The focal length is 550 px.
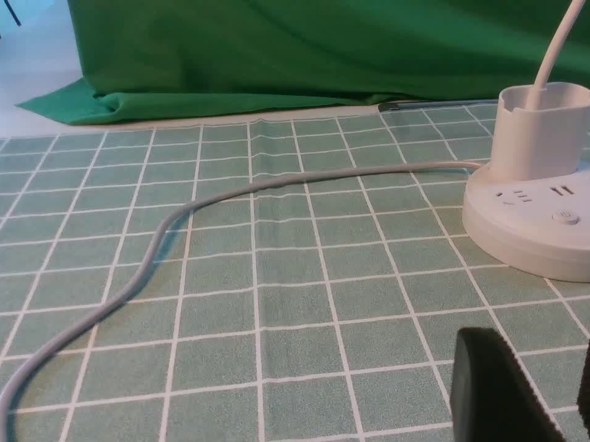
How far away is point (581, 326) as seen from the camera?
1.050 feet

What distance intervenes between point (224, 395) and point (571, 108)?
295 mm

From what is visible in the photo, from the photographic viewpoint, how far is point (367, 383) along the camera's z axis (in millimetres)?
296

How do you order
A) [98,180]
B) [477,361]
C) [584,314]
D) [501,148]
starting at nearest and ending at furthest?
[477,361] → [584,314] → [501,148] → [98,180]

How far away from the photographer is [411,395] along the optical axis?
0.939ft

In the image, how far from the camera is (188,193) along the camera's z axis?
487 mm

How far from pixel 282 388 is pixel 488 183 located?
8.79 inches

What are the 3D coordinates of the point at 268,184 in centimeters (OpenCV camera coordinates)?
(-2.3, -3.2, 48.9)

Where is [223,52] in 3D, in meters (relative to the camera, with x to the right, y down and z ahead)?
(-0.077, -0.184, 0.615)

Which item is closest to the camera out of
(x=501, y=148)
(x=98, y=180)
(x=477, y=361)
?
(x=477, y=361)

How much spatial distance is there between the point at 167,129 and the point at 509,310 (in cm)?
41.7

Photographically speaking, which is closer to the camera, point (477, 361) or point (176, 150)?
point (477, 361)

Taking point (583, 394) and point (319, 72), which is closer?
point (583, 394)

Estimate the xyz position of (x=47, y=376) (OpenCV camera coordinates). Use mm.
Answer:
(-136, 86, 317)

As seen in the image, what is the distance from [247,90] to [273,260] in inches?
11.89

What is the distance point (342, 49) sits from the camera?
1.992 ft

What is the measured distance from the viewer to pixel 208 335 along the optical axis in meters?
0.34

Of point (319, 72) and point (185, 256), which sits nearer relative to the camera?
point (185, 256)

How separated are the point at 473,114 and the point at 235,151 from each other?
0.26m

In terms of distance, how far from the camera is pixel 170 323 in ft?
1.14

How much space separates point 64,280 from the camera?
39.1cm

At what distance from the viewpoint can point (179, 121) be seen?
24.73 inches

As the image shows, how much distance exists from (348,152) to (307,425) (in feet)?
1.04
